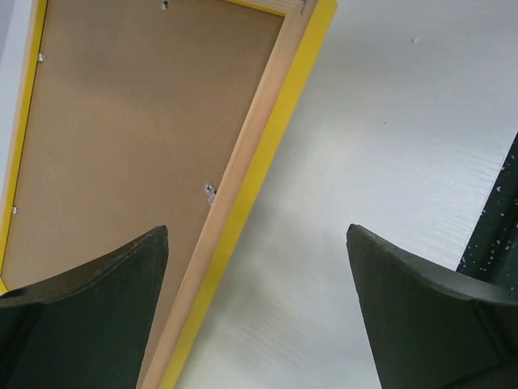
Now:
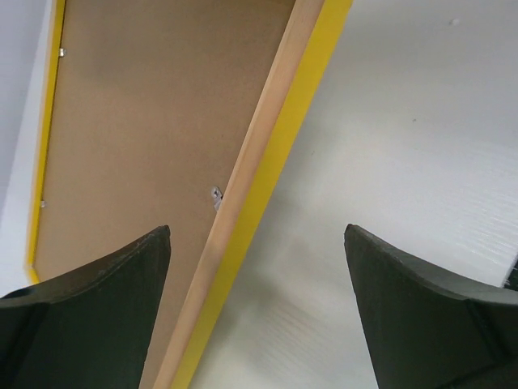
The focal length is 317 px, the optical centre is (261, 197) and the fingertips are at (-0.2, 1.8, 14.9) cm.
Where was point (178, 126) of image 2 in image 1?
[170, 128]
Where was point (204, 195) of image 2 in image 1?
[196, 191]
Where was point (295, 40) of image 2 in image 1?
[283, 54]
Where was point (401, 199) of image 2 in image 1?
[372, 195]
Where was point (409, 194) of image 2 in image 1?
[379, 190]
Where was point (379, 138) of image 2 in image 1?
[352, 138]
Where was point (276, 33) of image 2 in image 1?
[265, 47]
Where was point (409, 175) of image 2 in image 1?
[379, 172]
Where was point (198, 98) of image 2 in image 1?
[192, 101]
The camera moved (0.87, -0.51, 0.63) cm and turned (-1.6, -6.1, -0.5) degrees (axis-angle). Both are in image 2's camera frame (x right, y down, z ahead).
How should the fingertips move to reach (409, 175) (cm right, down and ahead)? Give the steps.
Same point in image 1: (379, 172)
Lens distortion: small, but the shift is too small to rely on once the turn is undone
Estimated depth ≈ 17.4 cm
Right of the camera = (x - centre x) × depth / focal length = (409 - 261) × 17.4 / 317 = 8.1 cm
Down from the camera = (y - centre y) × depth / focal length = (175 - 197) × 17.4 / 317 = -1.2 cm
From the fingertips = (right, down, depth) - fingertips = (8.1, -1.2, 17.4) - (-0.2, 1.8, 14.9) = (8.3, -3.0, 2.5) cm
Would the fingertips close on that exact spot? no
